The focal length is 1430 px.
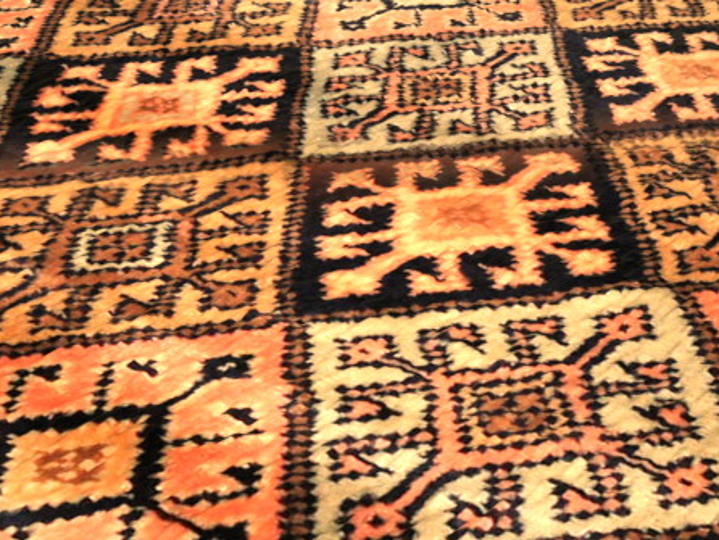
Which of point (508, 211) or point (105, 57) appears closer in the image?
point (508, 211)

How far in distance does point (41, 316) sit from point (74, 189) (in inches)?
20.4

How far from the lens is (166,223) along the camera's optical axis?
2874 millimetres

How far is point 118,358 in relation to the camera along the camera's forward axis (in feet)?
8.02

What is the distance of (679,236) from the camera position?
9.59 feet

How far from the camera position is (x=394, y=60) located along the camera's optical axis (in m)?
3.72

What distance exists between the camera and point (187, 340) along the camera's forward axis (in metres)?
2.50

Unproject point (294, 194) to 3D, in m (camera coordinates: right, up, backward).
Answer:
(-0.14, 0.16, -3.02)

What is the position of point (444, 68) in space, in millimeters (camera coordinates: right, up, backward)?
(216, 516, -3687)

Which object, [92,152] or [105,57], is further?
[105,57]

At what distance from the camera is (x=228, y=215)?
9.59 feet

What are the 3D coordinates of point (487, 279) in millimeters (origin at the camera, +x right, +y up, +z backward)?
(244, -19, -2735)

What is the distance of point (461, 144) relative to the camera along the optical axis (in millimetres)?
3278

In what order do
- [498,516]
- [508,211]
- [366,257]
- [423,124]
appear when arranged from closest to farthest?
[498,516] → [366,257] → [508,211] → [423,124]

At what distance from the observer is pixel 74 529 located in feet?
6.70

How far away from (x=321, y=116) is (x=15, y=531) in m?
1.59

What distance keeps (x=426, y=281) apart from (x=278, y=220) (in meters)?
0.38

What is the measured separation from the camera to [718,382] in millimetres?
2458

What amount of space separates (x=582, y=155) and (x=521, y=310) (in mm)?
728

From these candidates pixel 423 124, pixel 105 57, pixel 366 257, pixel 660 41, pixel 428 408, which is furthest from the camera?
pixel 660 41

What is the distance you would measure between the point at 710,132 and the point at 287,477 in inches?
65.7

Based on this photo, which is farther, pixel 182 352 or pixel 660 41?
pixel 660 41

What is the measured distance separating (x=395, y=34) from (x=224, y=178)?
1.00 m
